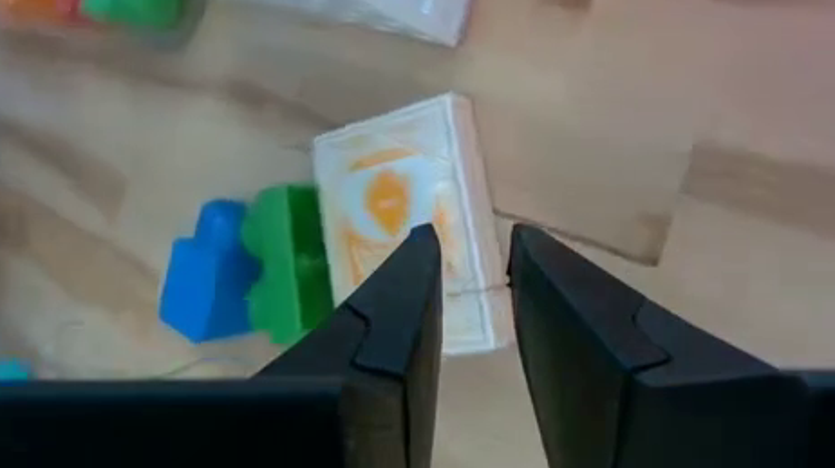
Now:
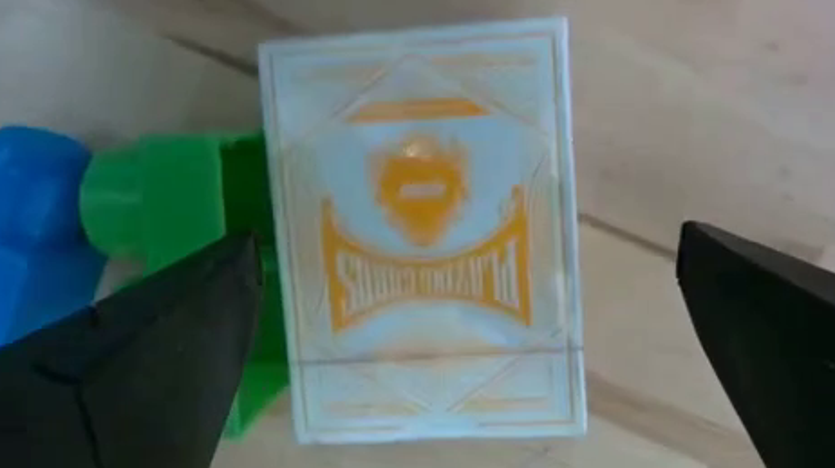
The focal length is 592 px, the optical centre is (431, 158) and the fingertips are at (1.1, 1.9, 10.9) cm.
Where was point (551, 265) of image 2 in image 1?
[460, 239]
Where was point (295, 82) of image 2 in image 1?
[327, 154]
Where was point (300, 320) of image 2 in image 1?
[339, 287]
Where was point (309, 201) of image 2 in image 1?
[338, 218]
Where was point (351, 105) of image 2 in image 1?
[351, 161]
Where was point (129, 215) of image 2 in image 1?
[257, 234]
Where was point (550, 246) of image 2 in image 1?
[458, 227]
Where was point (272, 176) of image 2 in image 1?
[321, 207]
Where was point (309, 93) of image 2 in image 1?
[333, 158]
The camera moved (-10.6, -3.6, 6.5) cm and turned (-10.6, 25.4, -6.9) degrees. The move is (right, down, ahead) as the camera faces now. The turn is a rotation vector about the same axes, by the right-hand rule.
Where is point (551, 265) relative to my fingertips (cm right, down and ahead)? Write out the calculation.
Match in image 1: (460, 239)
Lens distortion: small
Corrected for the turn = (460, 239) rotated by (10.6, -25.4, 6.9) degrees = (181, 116)
Shift in x = 181 - 551 = -370 px
Pixels from centre = 181 - 431 = -250 px
Depth = (focal length * move right - pixels from centre * move ahead) / shift = (592 * (-10.6) - (-250) * 6.5) / (-370) = (-6275.2 - (-1625)) / (-370) = -4650.2 / (-370) = 12.6 cm
Right of the camera = (x - centre x) * depth / focal length = (551 - 431) * 12.6 / 592 = 2.6 cm
Down from the camera = (y - centre y) * depth / focal length = (265 - 158) * 12.6 / 592 = 2.3 cm
Offset = (right, down, depth) - fingertips = (2.6, 2.3, 12.6) - (1.1, 1.9, 10.9) = (1.5, 0.4, 1.7) cm
If I closed now, would that point be between the fingertips? maybe
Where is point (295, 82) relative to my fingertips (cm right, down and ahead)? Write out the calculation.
Match in image 1: (327, 154)
Lens distortion: small
Corrected for the turn = (327, 154) rotated by (10.6, -25.4, 6.9) degrees = (13, -6)
Shift in x = 13 - 295 = -282 px
Pixels from centre = 13 - 431 = -418 px
Depth = (focal length * move right - pixels from centre * move ahead) / shift = (592 * (-10.6) - (-418) * 6.5) / (-282) = (-6275.2 - (-2717)) / (-282) = -3558.2 / (-282) = 12.6 cm
Right of the camera = (x - centre x) * depth / focal length = (295 - 431) * 12.6 / 592 = -2.9 cm
Down from the camera = (y - centre y) * depth / focal length = (82 - 158) * 12.6 / 592 = -1.6 cm
Offset = (right, down, depth) - fingertips = (-2.9, -1.6, 12.6) - (1.1, 1.9, 10.9) = (-4.0, -3.5, 1.7) cm
If I closed now, would that point be between the fingertips? no
